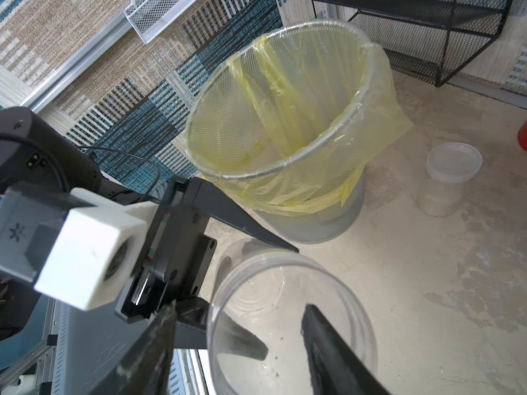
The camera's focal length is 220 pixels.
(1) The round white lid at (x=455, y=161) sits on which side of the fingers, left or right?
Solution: right
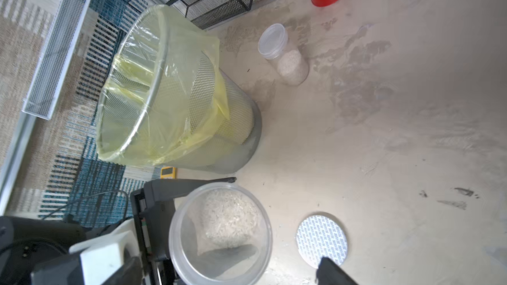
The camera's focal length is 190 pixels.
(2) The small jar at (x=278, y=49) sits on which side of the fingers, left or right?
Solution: right
